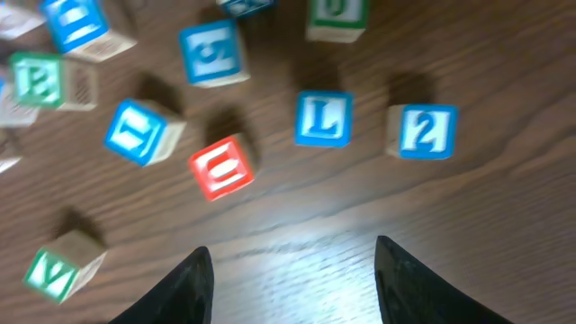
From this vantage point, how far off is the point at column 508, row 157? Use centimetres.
About 19.2 centimetres

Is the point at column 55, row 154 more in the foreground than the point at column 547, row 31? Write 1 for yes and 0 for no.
0

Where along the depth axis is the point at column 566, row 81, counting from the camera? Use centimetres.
About 18.3 centimetres

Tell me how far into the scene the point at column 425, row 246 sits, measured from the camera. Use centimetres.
About 20.5 centimetres

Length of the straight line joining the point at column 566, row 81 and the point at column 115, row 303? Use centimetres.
About 35.2 centimetres

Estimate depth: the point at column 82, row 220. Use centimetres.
About 21.6 centimetres

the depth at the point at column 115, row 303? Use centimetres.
About 22.6 centimetres

